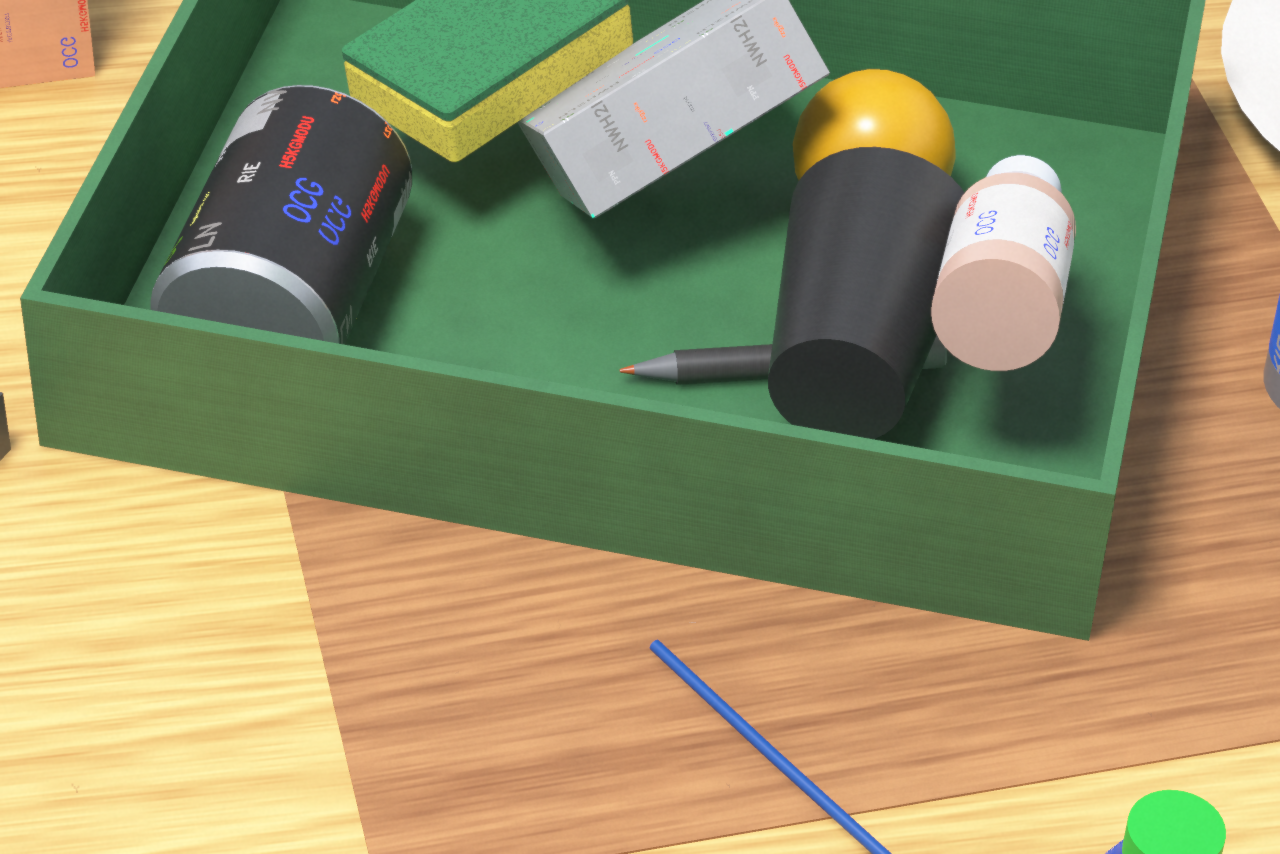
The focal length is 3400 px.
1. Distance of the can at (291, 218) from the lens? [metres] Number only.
1.27
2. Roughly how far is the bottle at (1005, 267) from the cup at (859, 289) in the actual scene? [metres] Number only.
0.06
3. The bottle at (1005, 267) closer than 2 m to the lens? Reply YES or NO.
YES.
